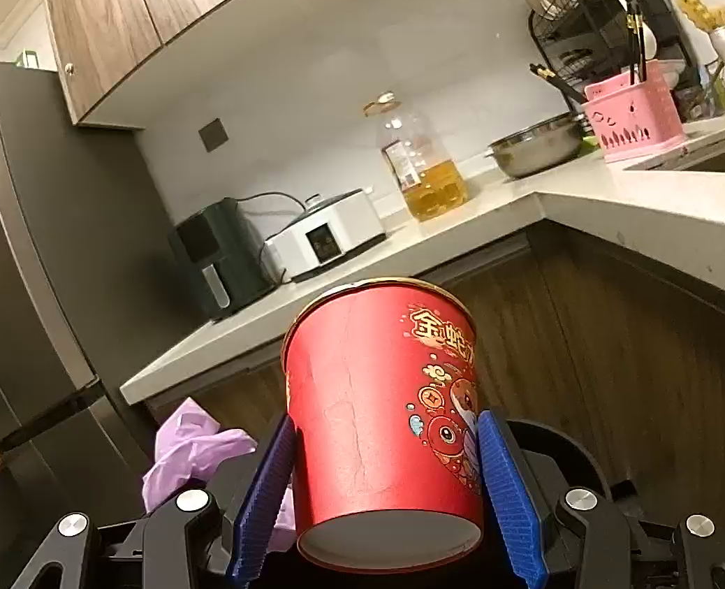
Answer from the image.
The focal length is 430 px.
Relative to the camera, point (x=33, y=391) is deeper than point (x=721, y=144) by 356 millimetres.
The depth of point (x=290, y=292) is 930 millimetres.
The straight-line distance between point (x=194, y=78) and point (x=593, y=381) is 1374 millimetres.
